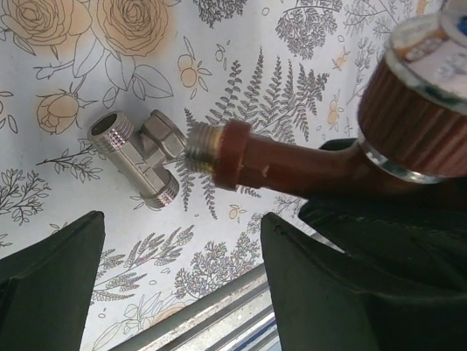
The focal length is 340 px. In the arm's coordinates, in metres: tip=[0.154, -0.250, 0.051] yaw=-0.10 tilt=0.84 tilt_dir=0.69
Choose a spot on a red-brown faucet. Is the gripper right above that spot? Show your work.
Red-brown faucet: pixel (406, 158)
Going straight down, the gripper lands at: (143, 198)
Gap right in the image ~ 0.015 m
Gap up in the image ~ 0.043 m
Image right, in the arm's axes = (cos(yaw), sin(yaw)) = (cos(-0.10), sin(-0.10)) = (0.995, -0.100)
Image up, in the arm's axes = (-sin(yaw), cos(yaw)) = (0.100, 0.995)
Move = gap right * image right + gap up * image up = 0.015 * (0.995, -0.100) + 0.043 * (0.100, 0.995) = (0.019, 0.041) m
Goal = tip + move = (0.154, -0.250) + (0.019, 0.041) = (0.173, -0.209) m
Distance to move = sqrt(0.019**2 + 0.041**2) = 0.045 m
Lined up (within 0.02 m)? 0.045 >= 0.02, so no
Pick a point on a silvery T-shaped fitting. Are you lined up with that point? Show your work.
Silvery T-shaped fitting: pixel (139, 152)
Going straight down, the gripper lands at: (143, 198)
Gap right in the image ~ -0.002 m
Gap up in the image ~ 0.025 m
Image right, in the arm's axes = (cos(yaw), sin(yaw)) = (cos(-0.10), sin(-0.10)) = (0.995, -0.100)
Image up, in the arm's axes = (-sin(yaw), cos(yaw)) = (0.100, 0.995)
Move = gap right * image right + gap up * image up = -0.002 * (0.995, -0.100) + 0.025 * (0.100, 0.995) = (0.001, 0.025) m
Goal = tip + move = (0.154, -0.250) + (0.001, 0.025) = (0.155, -0.225) m
Distance to move = sqrt(0.001**2 + 0.025**2) = 0.025 m
Lined up (within 0.02 m)? 0.025 >= 0.02, so no
